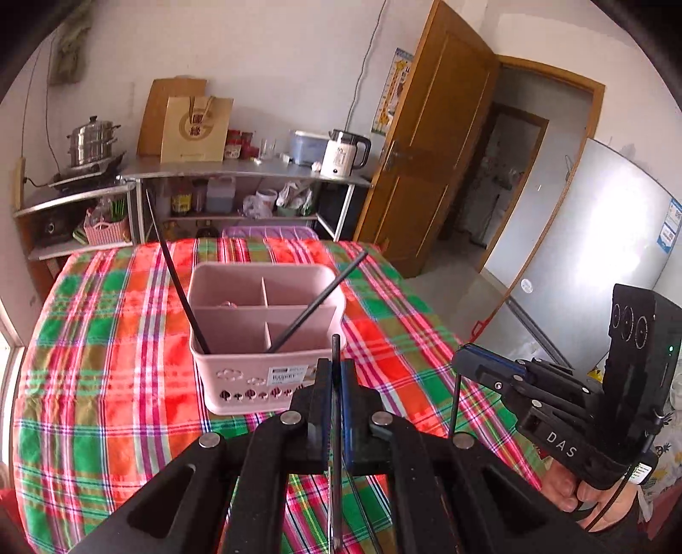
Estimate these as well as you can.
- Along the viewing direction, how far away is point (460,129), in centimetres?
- 127.8 cm.
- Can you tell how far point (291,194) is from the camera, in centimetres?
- 142.0 cm.
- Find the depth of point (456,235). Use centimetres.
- 337.2 cm.
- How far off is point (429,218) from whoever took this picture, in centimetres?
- 172.4 cm.
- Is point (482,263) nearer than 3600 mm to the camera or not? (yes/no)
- Yes.
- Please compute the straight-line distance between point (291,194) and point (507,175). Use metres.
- 3.404 m.
